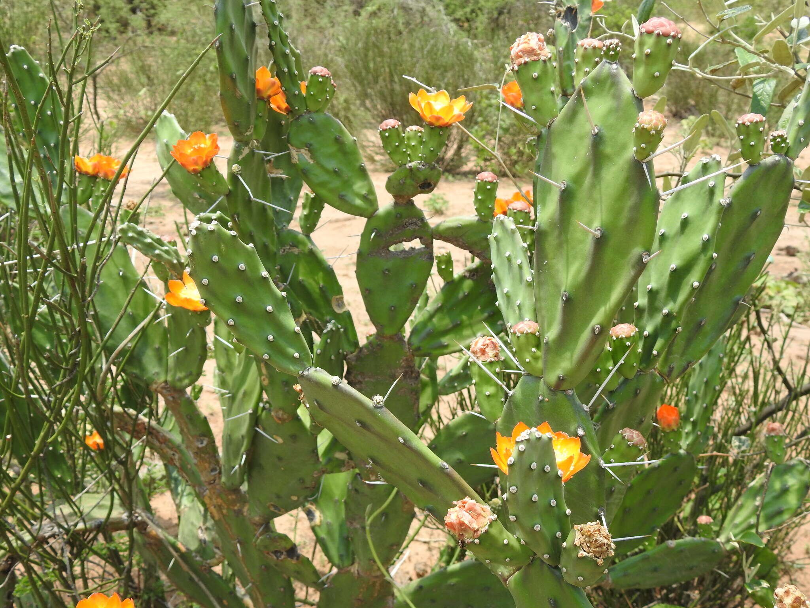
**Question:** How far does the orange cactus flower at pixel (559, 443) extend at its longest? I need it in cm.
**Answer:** 6.4 cm

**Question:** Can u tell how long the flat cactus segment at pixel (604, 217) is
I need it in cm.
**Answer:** 22.1 cm

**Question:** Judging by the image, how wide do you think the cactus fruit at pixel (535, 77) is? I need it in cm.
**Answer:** 2.9 cm

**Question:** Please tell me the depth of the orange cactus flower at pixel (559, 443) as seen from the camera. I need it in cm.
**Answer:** 72.4 cm

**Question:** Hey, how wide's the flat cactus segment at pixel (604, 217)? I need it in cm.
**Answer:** 7.8 cm

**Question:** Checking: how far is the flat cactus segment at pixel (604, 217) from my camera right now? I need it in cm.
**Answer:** 73.9 cm

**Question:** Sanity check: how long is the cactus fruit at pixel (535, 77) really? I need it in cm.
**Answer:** 6.9 cm

